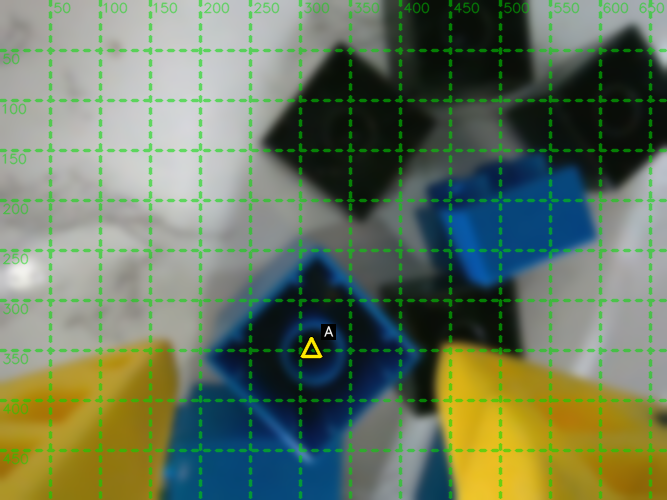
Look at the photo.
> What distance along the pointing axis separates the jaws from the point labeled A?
0.6 centimeters
